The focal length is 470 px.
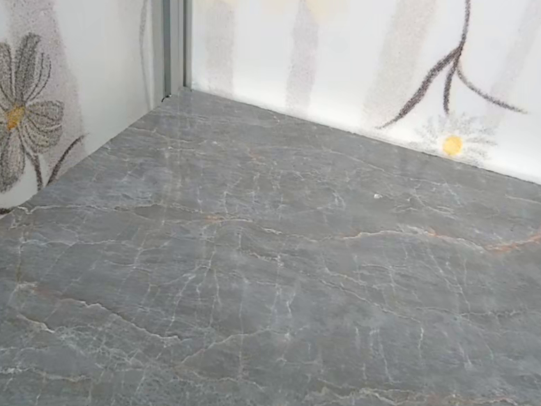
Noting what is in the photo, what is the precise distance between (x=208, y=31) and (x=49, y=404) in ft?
1.280

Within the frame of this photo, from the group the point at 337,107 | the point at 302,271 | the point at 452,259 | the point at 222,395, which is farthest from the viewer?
the point at 337,107

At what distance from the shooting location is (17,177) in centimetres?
37.5

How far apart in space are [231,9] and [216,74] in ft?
0.234

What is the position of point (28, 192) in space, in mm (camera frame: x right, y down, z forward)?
(-200, -9, 389)

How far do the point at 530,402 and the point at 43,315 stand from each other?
0.261 m

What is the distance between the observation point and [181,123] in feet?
1.450

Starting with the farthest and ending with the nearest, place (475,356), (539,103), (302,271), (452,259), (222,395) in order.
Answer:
1. (539,103)
2. (452,259)
3. (302,271)
4. (475,356)
5. (222,395)

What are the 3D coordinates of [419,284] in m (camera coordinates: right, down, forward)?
(0.097, 0.049, 0.304)

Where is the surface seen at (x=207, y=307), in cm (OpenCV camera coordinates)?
(-3.6, 5.6, 27.3)

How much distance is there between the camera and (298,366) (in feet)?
0.816

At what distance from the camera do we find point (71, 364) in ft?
0.775

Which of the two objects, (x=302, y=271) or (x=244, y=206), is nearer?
(x=302, y=271)

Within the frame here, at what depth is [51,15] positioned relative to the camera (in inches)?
14.33

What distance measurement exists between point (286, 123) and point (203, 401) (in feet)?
0.957

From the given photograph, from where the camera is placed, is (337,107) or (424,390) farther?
(337,107)

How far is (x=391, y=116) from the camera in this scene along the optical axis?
48.8 centimetres

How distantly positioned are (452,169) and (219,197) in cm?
21.9

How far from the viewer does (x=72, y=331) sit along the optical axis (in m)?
0.250

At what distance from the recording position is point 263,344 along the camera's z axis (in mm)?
257

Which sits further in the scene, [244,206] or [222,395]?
[244,206]

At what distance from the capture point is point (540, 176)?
46.4 centimetres

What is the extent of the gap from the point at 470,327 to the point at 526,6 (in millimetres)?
284
